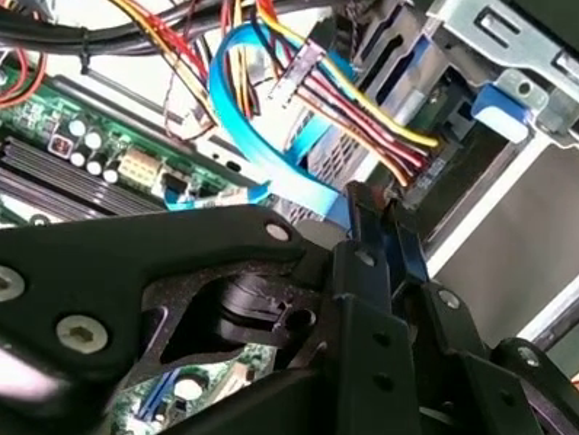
At what distance from the camera does the point at (115, 130) appear (mm)? Leave out the unit.
Answer:
324
How far do you reckon the point at (118, 120) is from the point at (537, 380) (mm)? Leave out the unit.
Answer:
274
I want to know how far the point at (300, 330) is from the camera. Give it in mm. Leave out the unit.
Answer:
116
Can you tell how far the point at (437, 389) is from the camera (mm)? Leave out the unit.
Answer:
102
What is the depth value of the point at (554, 424) (mm)? Leave out the unit.
Answer:
103
Roughly how far is the point at (115, 130) from the point at (437, 389) in the actual scene (mm)? Leave out the unit.
Answer:
265
